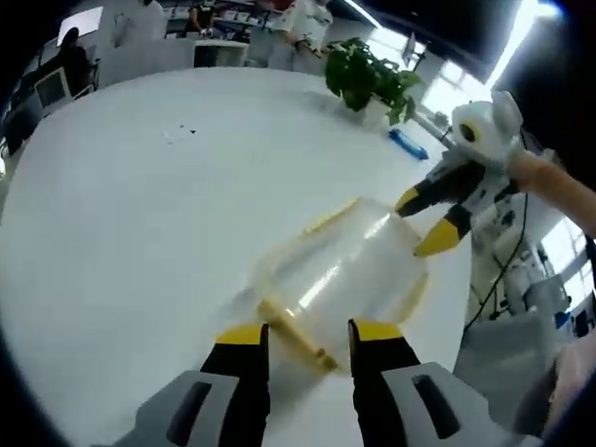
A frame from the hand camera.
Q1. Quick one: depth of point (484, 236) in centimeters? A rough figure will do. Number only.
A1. 244

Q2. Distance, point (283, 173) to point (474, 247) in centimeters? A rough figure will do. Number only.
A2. 309

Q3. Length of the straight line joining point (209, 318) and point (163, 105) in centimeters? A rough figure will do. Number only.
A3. 48

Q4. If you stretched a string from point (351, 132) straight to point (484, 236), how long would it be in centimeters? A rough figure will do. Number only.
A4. 356

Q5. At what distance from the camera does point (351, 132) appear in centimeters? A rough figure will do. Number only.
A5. 56

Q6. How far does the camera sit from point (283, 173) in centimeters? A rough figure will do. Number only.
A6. 32

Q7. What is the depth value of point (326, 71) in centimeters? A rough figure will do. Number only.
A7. 55

